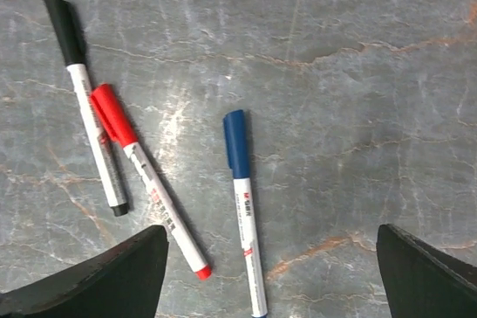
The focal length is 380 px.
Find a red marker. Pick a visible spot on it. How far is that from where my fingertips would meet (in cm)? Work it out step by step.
Where the fingertips would meet: pixel (272, 232), depth ≈ 14.9 cm
Red marker: pixel (104, 101), depth ≈ 23.5 cm
Forward = object depth − fingertip depth = 23.5 − 14.9 = 8.6 cm
Right of the fingertips ≈ -10.6 cm
Down from the fingertips ≈ -7.1 cm
Distance = √(forward² + right² + down²) = √(8.6² + (-10.6)² + (-7.1)²) = 15.4 cm
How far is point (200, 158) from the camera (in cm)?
24.6
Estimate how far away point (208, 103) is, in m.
0.24
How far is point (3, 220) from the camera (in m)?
0.27
